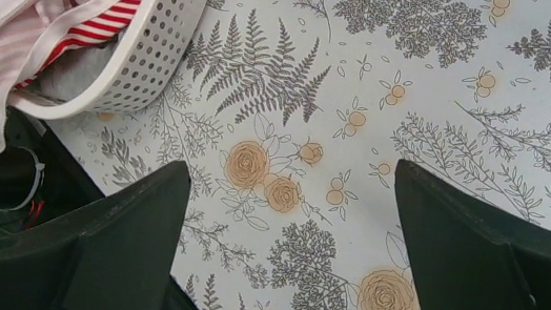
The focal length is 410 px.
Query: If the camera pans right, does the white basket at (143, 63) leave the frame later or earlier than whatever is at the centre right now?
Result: Earlier
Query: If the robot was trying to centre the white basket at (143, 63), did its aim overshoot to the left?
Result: No
